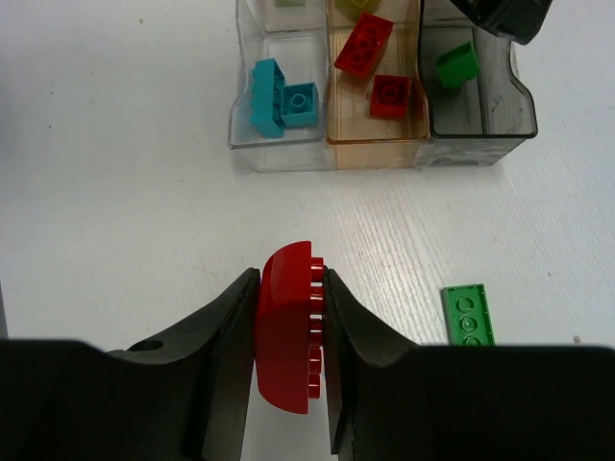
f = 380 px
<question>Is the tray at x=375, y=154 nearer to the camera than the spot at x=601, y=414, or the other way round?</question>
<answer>the spot at x=601, y=414</answer>
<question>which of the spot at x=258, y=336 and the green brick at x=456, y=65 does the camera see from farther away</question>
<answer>the green brick at x=456, y=65</answer>
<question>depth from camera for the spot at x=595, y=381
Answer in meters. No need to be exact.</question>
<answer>0.03 meters</answer>
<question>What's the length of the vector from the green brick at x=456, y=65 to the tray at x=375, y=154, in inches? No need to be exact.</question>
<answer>5 inches</answer>
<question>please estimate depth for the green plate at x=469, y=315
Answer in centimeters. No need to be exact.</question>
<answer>31 centimeters</answer>
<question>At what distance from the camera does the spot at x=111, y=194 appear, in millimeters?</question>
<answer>375 millimeters</answer>
